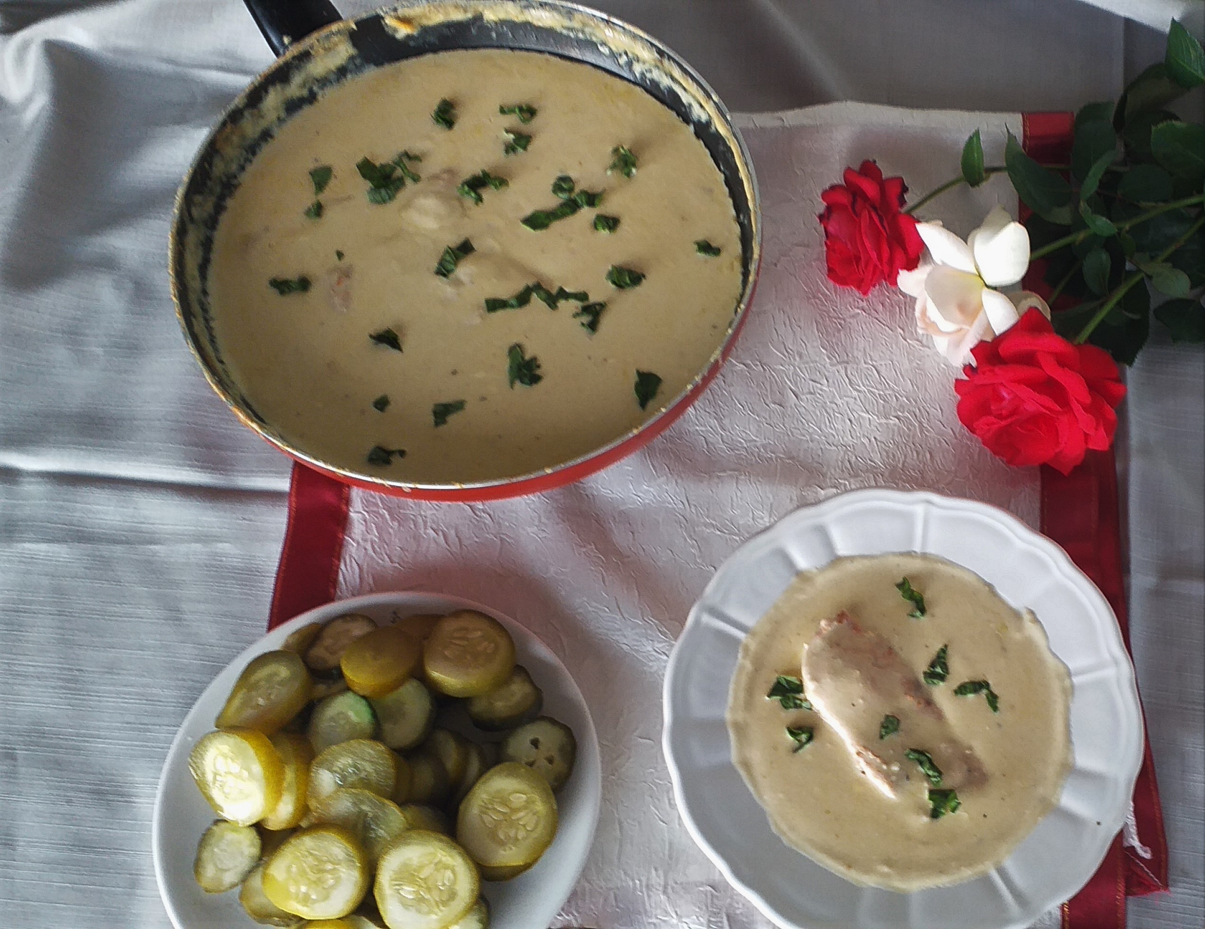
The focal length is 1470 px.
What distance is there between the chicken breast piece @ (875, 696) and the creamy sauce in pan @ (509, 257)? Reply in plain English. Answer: The estimated distance from the creamy sauce in pan @ (509, 257) to the chicken breast piece @ (875, 696) is 0.275 m.
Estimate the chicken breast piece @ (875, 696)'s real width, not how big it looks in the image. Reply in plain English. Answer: Width-wise, the chicken breast piece @ (875, 696) comes in at 0.044 m.
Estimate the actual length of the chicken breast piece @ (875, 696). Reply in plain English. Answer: Lengthwise, the chicken breast piece @ (875, 696) comes in at around 0.093 m.
